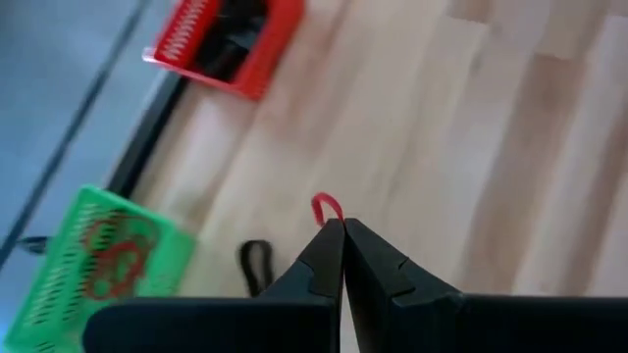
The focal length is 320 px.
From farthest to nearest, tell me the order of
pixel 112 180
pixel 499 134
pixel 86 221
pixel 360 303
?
1. pixel 112 180
2. pixel 86 221
3. pixel 499 134
4. pixel 360 303

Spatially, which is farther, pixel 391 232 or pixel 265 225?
pixel 265 225

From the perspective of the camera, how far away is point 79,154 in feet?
4.902

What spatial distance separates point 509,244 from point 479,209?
0.034m

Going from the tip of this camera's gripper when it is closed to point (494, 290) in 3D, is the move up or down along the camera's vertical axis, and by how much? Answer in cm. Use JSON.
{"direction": "down", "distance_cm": 6.6}

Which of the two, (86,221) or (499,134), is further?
(86,221)

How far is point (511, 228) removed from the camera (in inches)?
9.78

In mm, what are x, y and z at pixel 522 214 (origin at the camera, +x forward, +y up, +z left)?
(249, -28, -163)

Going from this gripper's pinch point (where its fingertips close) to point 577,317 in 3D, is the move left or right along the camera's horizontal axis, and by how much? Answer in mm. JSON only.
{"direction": "right", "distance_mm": 19}

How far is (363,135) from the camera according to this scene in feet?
0.966

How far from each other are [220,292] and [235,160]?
127 millimetres

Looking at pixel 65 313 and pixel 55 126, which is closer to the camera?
pixel 65 313

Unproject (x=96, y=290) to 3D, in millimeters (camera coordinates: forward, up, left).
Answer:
(313, -111, 218)

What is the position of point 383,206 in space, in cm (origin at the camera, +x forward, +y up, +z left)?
(27.6, -2.3, -5.8)

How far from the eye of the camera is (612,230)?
233mm

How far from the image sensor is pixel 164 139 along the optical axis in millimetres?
344

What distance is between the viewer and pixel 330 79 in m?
0.316

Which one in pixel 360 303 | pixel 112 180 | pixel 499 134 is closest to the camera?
pixel 360 303

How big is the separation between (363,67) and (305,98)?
0.211 feet

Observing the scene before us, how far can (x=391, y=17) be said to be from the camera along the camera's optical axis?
1.039 feet

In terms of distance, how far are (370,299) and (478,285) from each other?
0.214 metres

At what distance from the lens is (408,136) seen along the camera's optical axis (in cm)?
28.4

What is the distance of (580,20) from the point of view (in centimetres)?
27.3

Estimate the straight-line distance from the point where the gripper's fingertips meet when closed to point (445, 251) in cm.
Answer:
17.8

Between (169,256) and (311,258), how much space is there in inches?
9.18

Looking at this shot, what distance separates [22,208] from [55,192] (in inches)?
7.62

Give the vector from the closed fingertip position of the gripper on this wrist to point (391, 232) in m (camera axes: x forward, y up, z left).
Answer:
(0.159, -0.026, -0.053)
